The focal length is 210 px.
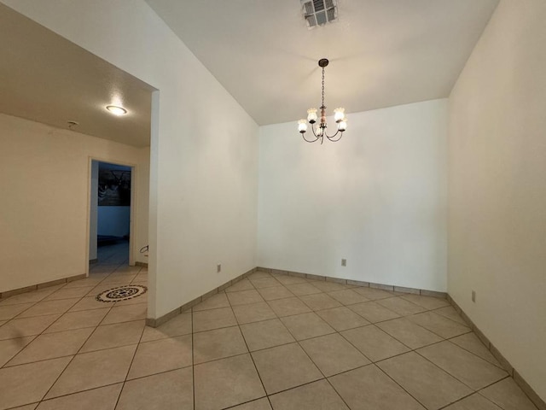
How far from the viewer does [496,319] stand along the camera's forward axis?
180cm

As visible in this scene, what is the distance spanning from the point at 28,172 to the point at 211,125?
2826 millimetres

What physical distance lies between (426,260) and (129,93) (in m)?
4.49

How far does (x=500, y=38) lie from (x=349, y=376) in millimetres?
3038

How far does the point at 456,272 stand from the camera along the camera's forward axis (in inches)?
106

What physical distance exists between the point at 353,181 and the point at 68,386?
3.86 meters

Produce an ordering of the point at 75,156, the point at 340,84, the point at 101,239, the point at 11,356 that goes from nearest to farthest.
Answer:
the point at 11,356, the point at 340,84, the point at 75,156, the point at 101,239

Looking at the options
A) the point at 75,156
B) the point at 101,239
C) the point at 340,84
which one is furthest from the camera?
the point at 101,239

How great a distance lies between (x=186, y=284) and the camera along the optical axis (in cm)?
254

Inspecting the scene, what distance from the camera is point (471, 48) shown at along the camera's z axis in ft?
7.43

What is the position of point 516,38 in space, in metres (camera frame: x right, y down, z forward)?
(1.86, -1.27, 1.61)

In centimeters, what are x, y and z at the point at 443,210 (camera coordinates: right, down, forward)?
(249, 8, 308)

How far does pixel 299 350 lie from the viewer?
184 centimetres

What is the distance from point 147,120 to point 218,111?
1.08m

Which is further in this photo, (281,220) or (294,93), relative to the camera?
(281,220)

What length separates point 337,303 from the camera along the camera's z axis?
283 cm

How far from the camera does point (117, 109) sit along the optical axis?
9.05ft

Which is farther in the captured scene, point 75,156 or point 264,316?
point 75,156

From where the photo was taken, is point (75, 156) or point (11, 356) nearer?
point (11, 356)

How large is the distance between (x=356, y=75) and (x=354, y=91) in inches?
13.1

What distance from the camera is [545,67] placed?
1.33m

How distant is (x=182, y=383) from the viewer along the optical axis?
146 centimetres

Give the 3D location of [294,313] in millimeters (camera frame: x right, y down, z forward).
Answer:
(264, 1308, 2547)
